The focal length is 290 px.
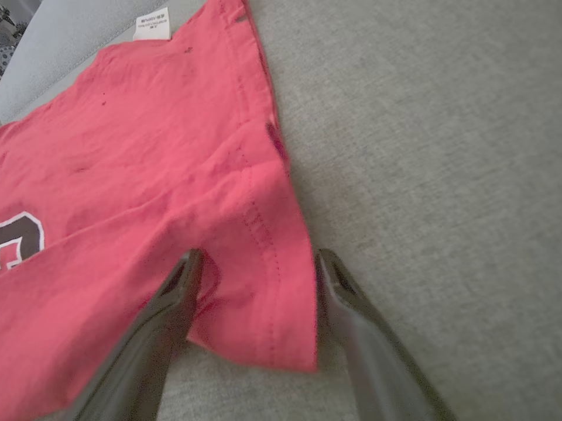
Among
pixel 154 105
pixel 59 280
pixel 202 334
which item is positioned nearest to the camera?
pixel 202 334

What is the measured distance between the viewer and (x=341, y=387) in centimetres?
8.3

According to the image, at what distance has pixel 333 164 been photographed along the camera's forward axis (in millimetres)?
115

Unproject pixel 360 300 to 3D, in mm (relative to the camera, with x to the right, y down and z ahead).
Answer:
(23, 26, 83)

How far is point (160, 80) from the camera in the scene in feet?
0.59

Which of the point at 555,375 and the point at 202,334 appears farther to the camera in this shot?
the point at 202,334

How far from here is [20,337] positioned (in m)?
0.12

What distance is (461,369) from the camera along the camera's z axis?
0.257ft

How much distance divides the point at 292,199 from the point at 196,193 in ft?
0.14

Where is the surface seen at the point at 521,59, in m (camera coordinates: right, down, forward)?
(0.086, -0.054, 0.112)

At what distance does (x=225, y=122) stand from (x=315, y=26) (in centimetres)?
7.4

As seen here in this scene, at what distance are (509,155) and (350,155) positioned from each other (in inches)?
1.93

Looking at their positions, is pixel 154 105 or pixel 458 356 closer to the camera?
pixel 458 356

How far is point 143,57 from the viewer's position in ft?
0.65

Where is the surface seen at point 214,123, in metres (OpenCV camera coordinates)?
(-0.033, -0.043, 0.145)

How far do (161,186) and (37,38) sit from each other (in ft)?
2.27

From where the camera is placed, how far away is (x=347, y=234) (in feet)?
0.33

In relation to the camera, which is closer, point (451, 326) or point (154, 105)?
point (451, 326)

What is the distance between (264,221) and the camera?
0.10 m

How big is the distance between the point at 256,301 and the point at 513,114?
0.11m

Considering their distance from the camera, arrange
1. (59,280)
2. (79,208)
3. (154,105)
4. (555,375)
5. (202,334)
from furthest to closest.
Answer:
1. (154,105)
2. (79,208)
3. (59,280)
4. (202,334)
5. (555,375)

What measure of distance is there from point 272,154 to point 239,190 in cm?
2.0

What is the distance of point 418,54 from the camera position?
12.8cm
